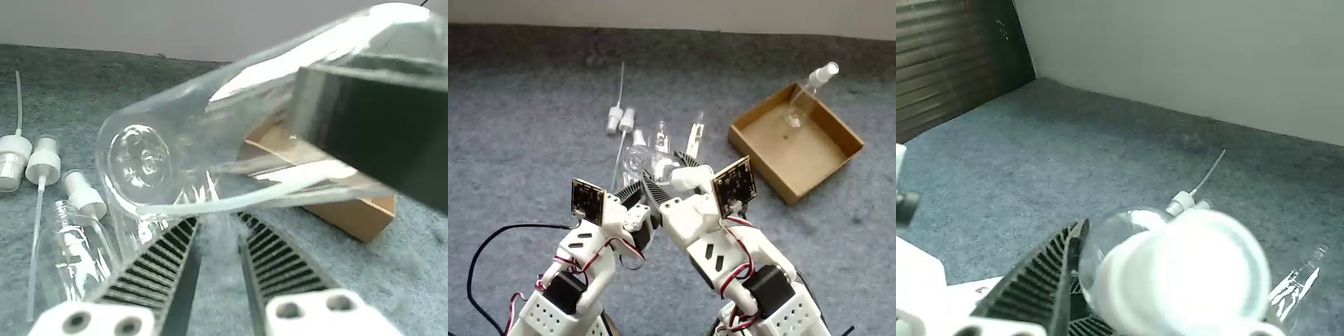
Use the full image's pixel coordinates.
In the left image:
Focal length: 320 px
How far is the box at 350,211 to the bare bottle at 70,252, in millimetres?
232 millimetres

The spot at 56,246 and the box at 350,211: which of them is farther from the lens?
The box at 350,211

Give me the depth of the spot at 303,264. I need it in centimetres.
9.4 centimetres

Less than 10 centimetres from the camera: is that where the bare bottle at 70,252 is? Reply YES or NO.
NO

